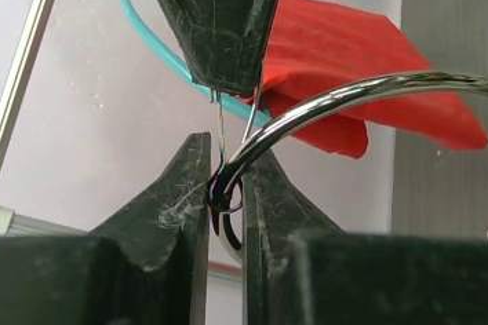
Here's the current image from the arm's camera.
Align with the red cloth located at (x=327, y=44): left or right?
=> Right.
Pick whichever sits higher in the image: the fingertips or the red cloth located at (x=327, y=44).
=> The red cloth located at (x=327, y=44).
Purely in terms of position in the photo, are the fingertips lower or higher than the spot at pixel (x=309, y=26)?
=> Lower.
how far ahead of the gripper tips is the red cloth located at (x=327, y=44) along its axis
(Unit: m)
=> 0.295 m.
